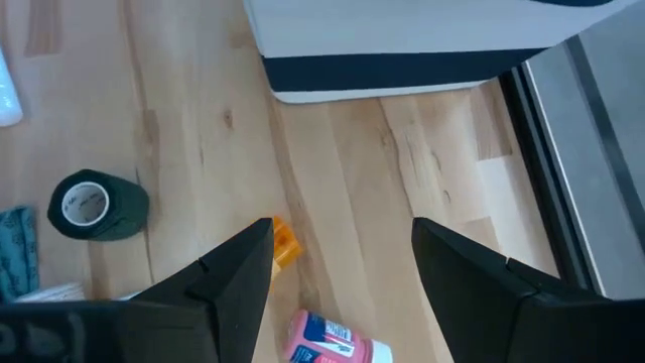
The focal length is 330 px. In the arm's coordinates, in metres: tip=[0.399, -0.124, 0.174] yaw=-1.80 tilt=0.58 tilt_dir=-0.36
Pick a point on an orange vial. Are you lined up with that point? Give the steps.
Orange vial: at (285, 242)
Going straight down, the gripper lands at: (315, 247)
Error right in the image ~ -0.025 m
Error up in the image ~ 0.003 m
Image right, in the arm's axes = (cos(yaw), sin(yaw)) = (cos(-1.80), sin(-1.80)) = (-0.227, -0.974)
Image up, in the arm's axes = (-sin(yaw), cos(yaw)) = (0.974, -0.227)
Move = error right * image right + error up * image up = -0.025 * (-0.227, -0.974) + 0.003 * (0.974, -0.227) = (0.009, 0.024) m
New position = tip + move = (0.399, -0.124) + (0.009, 0.024) = (0.408, -0.100) m
Length of the move = sqrt(0.009**2 + 0.024**2) = 0.026 m
Lined up (within 0.02 m)? 0.026 >= 0.02, so no
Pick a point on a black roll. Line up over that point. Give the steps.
Black roll: at (96, 206)
Going straight down, the gripper lands at: (315, 247)
Error right in the image ~ -0.161 m
Error up in the image ~ 0.027 m
Image right, in the arm's axes = (cos(yaw), sin(yaw)) = (cos(-1.80), sin(-1.80)) = (-0.227, -0.974)
Image up, in the arm's axes = (-sin(yaw), cos(yaw)) = (0.974, -0.227)
Move = error right * image right + error up * image up = -0.161 * (-0.227, -0.974) + 0.027 * (0.974, -0.227) = (0.063, 0.151) m
New position = tip + move = (0.399, -0.124) + (0.063, 0.151) = (0.462, 0.027) m
Length of the move = sqrt(0.063**2 + 0.151**2) = 0.164 m
Lined up before moving (within 0.02 m)? 0.164 >= 0.02, so no
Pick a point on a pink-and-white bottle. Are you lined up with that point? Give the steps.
Pink-and-white bottle: at (333, 342)
Going straight down, the gripper lands at: (315, 247)
Error right in the image ~ 0.011 m
Error up in the image ~ -0.069 m
Image right, in the arm's axes = (cos(yaw), sin(yaw)) = (cos(-1.80), sin(-1.80)) = (-0.227, -0.974)
Image up, in the arm's axes = (-sin(yaw), cos(yaw)) = (0.974, -0.227)
Move = error right * image right + error up * image up = 0.011 * (-0.227, -0.974) + (-0.069) * (0.974, -0.227) = (-0.070, 0.005) m
New position = tip + move = (0.399, -0.124) + (-0.070, 0.005) = (0.329, -0.119) m
Length of the move = sqrt((-0.070)**2 + 0.005**2) = 0.070 m
Lined up (within 0.02 m)? 0.070 >= 0.02, so no
